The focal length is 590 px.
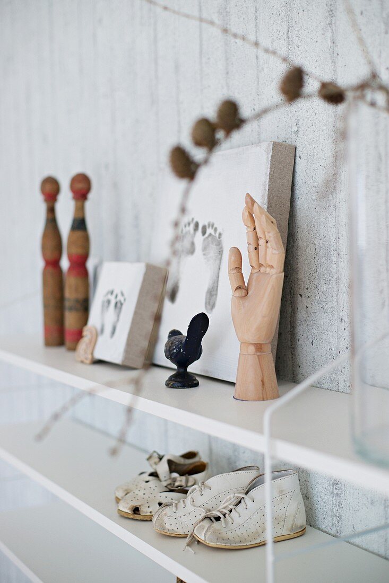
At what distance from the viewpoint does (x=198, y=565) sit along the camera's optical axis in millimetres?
928

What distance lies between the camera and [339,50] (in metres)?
0.96

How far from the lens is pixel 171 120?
55.1 inches

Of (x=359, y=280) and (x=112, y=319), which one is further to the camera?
(x=112, y=319)

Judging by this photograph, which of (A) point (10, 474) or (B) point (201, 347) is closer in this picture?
(B) point (201, 347)

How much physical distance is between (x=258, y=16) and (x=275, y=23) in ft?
0.20

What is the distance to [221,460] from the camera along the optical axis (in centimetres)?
129

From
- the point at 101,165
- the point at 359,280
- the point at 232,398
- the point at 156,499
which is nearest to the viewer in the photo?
the point at 359,280

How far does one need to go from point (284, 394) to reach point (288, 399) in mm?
314

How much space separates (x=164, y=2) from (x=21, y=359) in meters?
0.93

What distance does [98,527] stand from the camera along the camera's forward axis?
1.45 metres

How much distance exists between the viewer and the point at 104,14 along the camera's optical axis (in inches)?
63.9

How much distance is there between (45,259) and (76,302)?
0.61ft

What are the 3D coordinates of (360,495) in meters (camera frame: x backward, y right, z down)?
(-0.98, 0.28, 0.34)

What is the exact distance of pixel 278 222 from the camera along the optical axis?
1036 millimetres

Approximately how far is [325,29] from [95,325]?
0.79 metres

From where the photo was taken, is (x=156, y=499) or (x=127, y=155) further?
(x=127, y=155)

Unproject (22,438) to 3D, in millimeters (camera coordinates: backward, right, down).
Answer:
(-1782, -525, 446)

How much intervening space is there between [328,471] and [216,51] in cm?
93

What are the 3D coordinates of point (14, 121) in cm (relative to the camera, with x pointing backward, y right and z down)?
(-219, -67, -64)

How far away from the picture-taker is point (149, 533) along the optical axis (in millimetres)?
1062

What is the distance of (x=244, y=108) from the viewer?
1168mm

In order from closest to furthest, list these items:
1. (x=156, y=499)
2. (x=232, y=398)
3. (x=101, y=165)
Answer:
(x=232, y=398) < (x=156, y=499) < (x=101, y=165)
